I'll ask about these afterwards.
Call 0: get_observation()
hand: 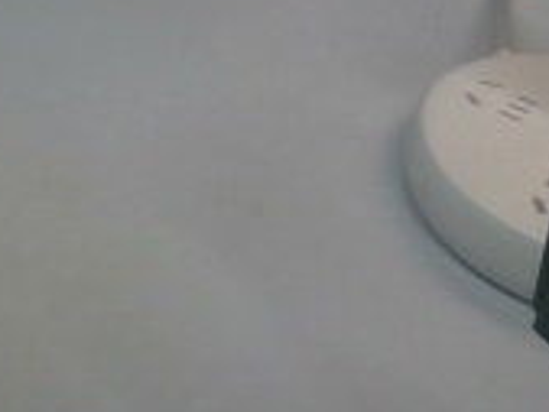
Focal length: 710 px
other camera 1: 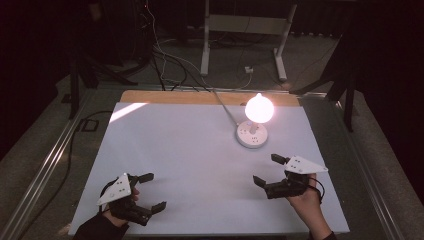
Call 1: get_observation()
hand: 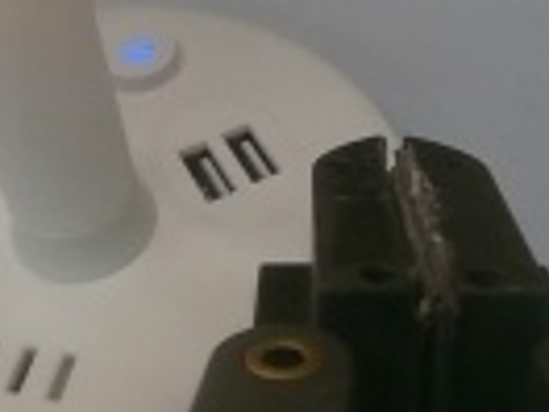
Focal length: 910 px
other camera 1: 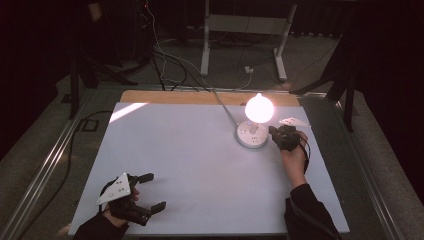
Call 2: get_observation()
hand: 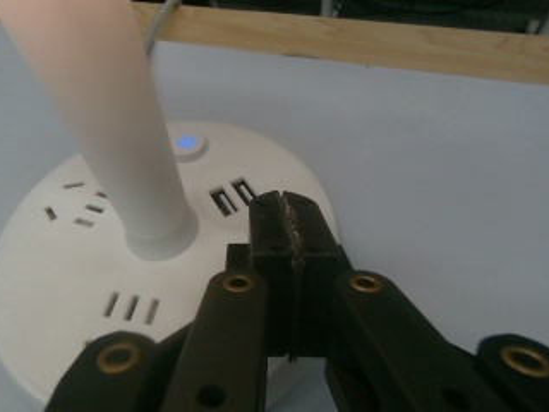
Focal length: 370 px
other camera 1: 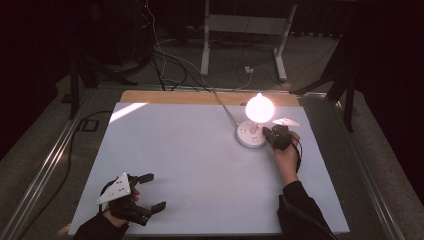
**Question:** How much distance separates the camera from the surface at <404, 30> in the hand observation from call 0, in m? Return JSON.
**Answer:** {"estimate_m": 0.370}

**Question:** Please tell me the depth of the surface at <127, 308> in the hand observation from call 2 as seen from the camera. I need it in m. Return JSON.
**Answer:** {"estimate_m": 0.104}

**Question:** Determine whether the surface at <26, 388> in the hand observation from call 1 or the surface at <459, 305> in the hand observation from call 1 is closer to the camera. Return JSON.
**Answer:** {"estimate": "surface at <459, 305> in the hand observation from call 1"}

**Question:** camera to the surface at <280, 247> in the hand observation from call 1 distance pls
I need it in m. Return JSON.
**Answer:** {"estimate_m": 0.149}

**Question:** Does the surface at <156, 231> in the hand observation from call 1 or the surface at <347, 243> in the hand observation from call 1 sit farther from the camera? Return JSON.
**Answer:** {"estimate": "surface at <156, 231> in the hand observation from call 1"}

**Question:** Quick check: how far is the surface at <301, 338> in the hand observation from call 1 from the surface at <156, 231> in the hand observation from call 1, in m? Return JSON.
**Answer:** {"estimate_m": 0.081}

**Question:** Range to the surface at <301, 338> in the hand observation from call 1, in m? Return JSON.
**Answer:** {"estimate_m": 0.074}

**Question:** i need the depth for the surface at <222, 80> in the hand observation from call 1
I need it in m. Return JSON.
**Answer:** {"estimate_m": 0.174}

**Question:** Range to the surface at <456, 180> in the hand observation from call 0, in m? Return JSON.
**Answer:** {"estimate_m": 0.251}

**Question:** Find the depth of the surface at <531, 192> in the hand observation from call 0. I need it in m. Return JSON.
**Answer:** {"estimate_m": 0.249}

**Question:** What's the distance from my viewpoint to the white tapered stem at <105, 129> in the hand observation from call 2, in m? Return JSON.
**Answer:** {"estimate_m": 0.075}

